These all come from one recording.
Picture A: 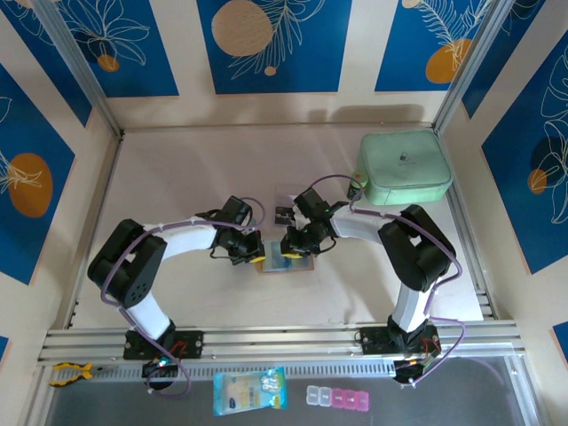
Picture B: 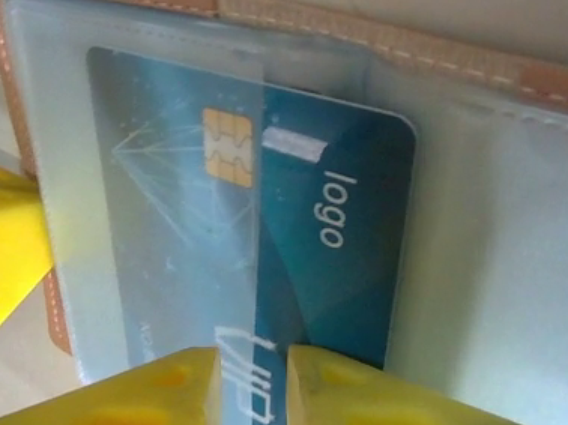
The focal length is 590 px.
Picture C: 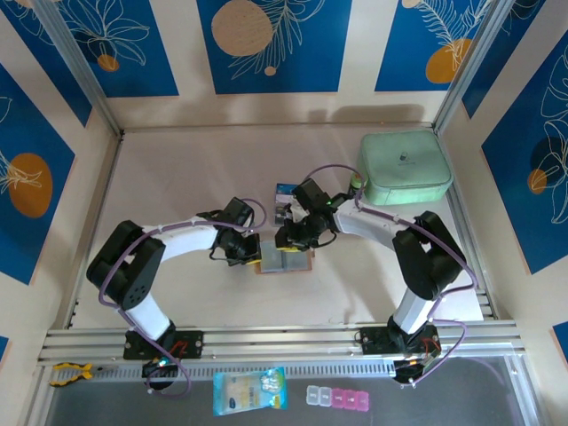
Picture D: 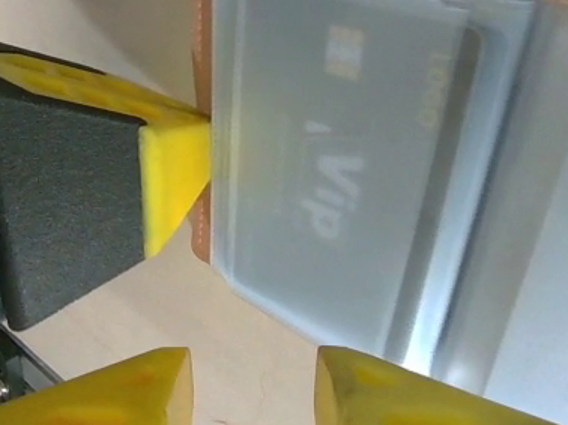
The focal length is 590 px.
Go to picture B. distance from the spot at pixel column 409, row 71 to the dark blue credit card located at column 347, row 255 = 2.6 centimetres.
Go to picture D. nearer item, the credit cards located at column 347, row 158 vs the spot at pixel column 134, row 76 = The credit cards located at column 347, row 158.
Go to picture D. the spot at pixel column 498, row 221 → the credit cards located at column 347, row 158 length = 3.4 centimetres.
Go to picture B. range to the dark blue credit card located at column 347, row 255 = 8.3 centimetres.
